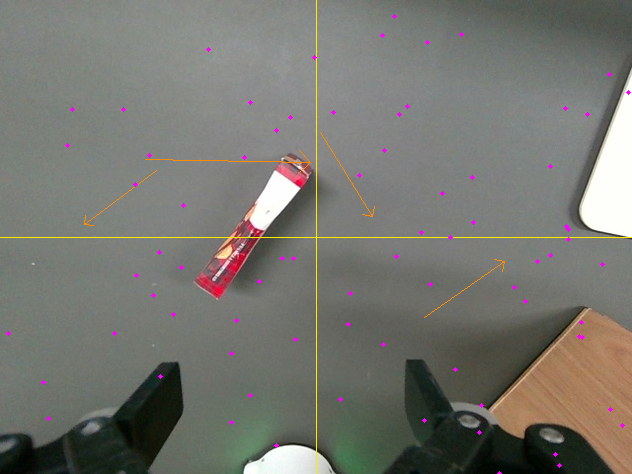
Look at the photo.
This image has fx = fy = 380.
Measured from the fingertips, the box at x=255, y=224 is 33.7 centimetres away.
